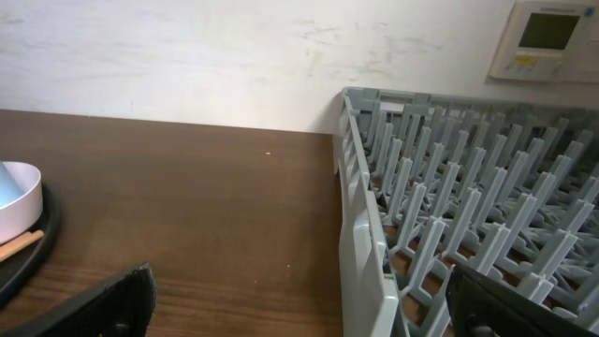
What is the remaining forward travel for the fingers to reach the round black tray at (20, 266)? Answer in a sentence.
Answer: The remaining forward travel before the fingers are even with the round black tray at (20, 266) is 0.151 metres.
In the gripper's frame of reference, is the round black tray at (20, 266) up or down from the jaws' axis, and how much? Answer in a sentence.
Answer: For the arm to point straight at the round black tray at (20, 266), its up/down shift in the end effector's frame is 0.136 metres down.
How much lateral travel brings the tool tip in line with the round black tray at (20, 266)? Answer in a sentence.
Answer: The left/right gap between the gripper fingers and the round black tray at (20, 266) measures 0.268 metres to the left.
